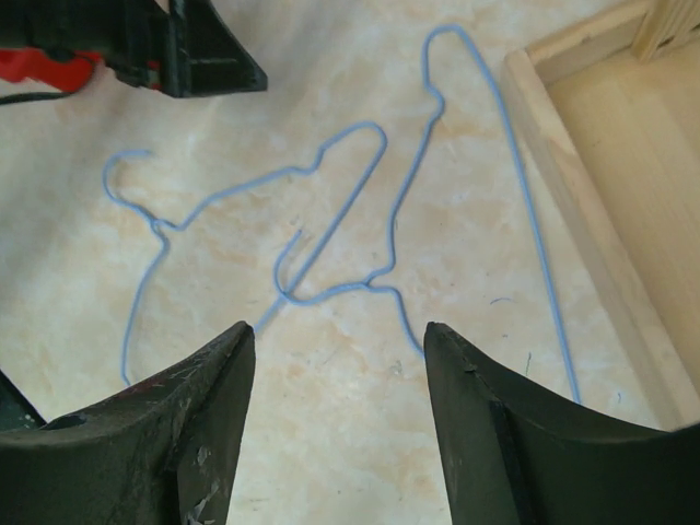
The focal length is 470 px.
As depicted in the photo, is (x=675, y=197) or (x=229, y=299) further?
(x=229, y=299)

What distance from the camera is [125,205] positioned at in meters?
0.464

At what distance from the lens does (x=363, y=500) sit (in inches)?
15.00

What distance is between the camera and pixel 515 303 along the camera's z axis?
1.202 feet

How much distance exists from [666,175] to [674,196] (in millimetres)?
16

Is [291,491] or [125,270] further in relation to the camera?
[125,270]

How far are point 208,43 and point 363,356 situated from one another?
26.4 centimetres

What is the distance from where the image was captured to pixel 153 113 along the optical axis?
471 mm

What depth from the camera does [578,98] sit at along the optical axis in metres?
0.362

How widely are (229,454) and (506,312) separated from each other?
0.294 m

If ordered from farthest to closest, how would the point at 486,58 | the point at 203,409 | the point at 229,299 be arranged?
the point at 229,299 > the point at 486,58 > the point at 203,409

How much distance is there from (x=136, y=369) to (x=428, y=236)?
29.9 cm

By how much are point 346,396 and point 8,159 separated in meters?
0.449

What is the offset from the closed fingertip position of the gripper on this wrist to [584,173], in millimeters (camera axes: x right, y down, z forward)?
(159, -81, 165)

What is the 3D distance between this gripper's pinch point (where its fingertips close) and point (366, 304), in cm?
24.8

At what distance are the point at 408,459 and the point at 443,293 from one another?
0.445ft

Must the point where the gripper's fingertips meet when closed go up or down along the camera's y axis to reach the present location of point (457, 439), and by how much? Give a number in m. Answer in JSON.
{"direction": "down", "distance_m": 0.018}

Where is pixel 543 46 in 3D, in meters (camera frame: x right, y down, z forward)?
(0.135, -0.151, 0.327)

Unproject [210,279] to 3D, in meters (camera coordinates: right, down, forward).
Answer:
(-0.128, 0.016, 0.437)

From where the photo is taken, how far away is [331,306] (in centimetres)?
40.4

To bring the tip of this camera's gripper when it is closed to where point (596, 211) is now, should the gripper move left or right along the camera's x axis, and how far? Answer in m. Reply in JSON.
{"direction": "right", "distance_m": 0.166}

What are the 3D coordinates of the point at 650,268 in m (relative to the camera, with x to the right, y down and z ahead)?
(0.218, 0.004, 0.338)

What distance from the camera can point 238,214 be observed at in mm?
436

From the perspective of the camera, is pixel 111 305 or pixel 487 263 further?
pixel 111 305

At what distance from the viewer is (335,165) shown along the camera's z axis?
0.416 m

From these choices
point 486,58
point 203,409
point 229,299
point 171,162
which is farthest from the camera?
point 171,162

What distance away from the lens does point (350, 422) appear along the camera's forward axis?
39.0 centimetres
